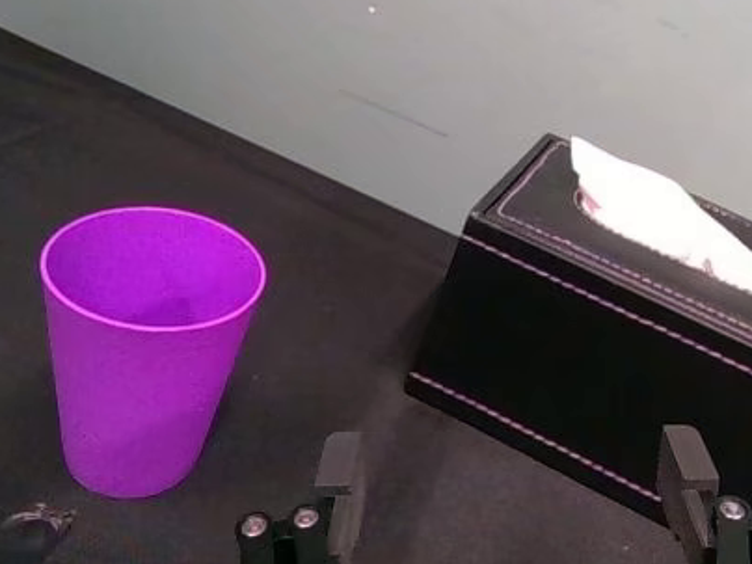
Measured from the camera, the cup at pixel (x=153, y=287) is 260 mm away.
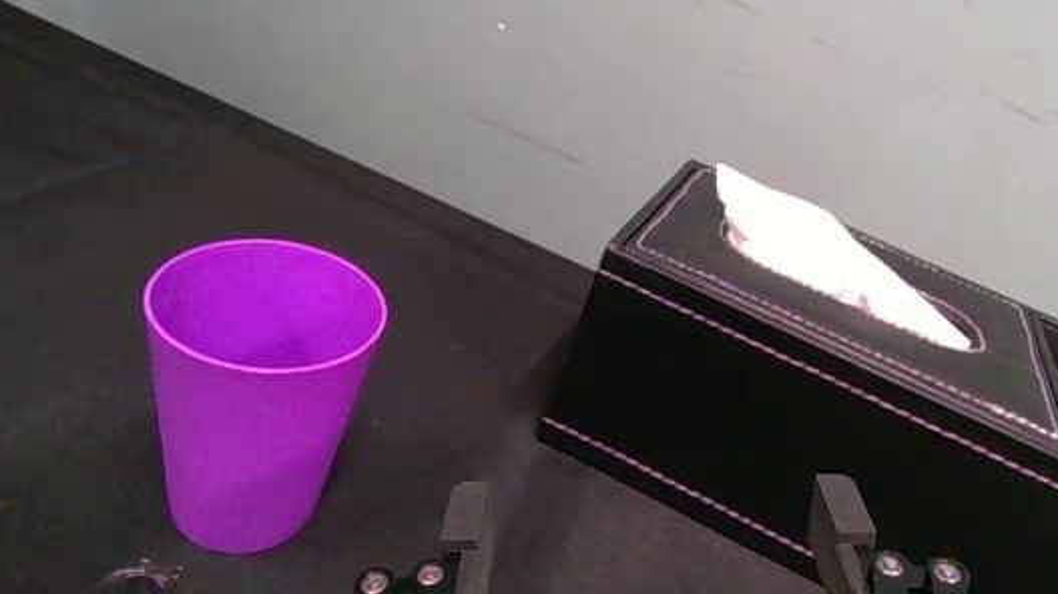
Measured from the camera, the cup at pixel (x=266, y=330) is 260 mm away.
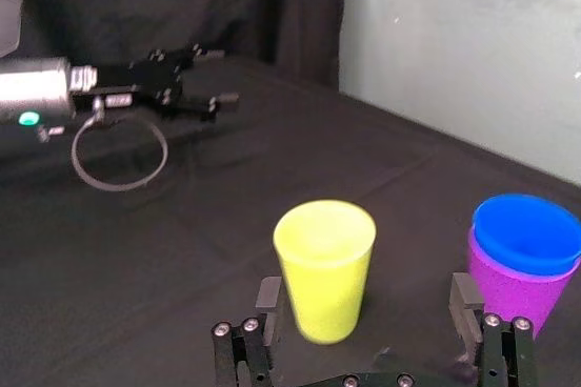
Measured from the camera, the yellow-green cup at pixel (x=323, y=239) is 296 mm away.
